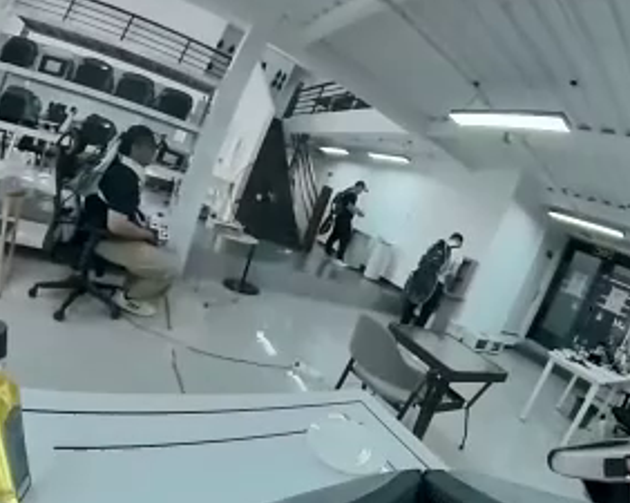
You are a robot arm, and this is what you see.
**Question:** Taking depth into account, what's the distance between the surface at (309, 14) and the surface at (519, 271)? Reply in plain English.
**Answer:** Somewhere around 14.7 ft.

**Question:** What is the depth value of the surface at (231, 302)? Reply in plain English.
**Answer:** I'd say 11.7 ft.

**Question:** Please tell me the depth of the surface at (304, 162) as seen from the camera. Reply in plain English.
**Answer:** Depth: 24.5 ft.

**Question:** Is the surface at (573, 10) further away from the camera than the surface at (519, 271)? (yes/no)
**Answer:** no

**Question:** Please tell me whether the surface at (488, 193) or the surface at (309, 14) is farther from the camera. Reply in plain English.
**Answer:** The surface at (488, 193), by depth.

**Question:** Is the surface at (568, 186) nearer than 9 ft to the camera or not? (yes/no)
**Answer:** no

